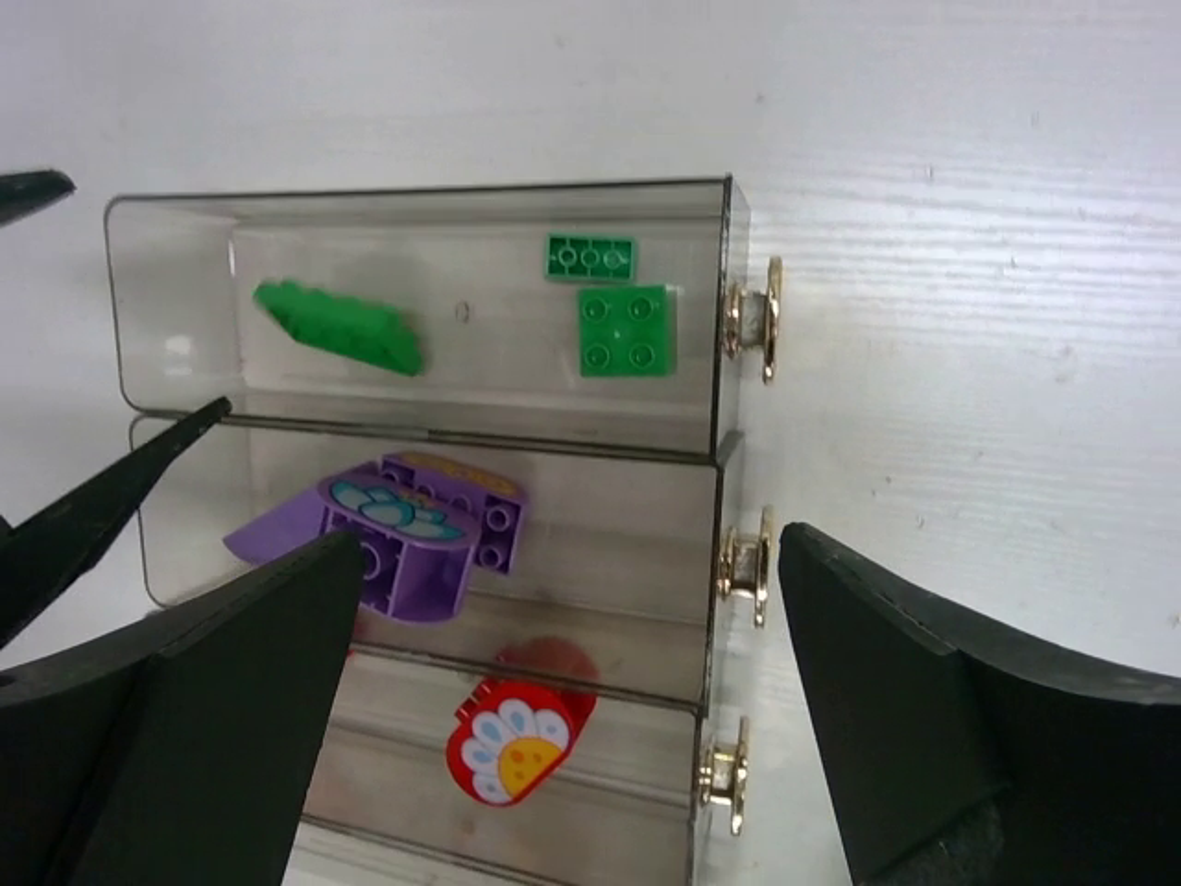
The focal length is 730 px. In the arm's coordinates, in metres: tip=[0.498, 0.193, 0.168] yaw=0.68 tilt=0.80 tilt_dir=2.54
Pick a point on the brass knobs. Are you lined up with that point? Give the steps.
Brass knobs: pixel (748, 318)
Where the gripper would land if lowered vertically: (680, 458)
Gap right in the picture ≈ 0.027 m
Gap up in the picture ≈ 0.050 m
Picture right, in the arm's axes = (cos(yaw), sin(yaw)) = (cos(0.68), sin(0.68)) = (0.778, 0.629)
Picture up, in the arm's axes = (-sin(yaw), cos(yaw)) = (-0.629, 0.778)
Move = gap right × picture right + gap up × picture up = 0.027 × (0.778, 0.629) + 0.050 × (-0.629, 0.778) = (-0.010, 0.056) m
New position = tip + move = (0.498, 0.193) + (-0.010, 0.056) = (0.488, 0.249) m
Distance to move = √((-0.010)² + 0.056²) = 0.057 m
Lined up (within 0.02 m)? 0.057 ≥ 0.02, so no
